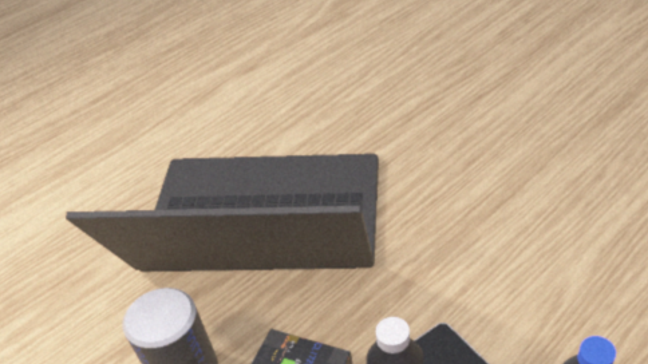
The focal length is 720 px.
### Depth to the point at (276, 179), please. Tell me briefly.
Around 39.6 inches.

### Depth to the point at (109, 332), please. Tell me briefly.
Around 34.0 inches.

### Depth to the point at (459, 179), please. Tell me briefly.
Around 38.6 inches.

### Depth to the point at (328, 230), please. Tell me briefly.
Around 30.1 inches.

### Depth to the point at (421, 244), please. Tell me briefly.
Around 35.7 inches.

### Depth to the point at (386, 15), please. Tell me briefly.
Around 51.3 inches.

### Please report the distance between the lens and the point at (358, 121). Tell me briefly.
Estimated at 43.2 inches.

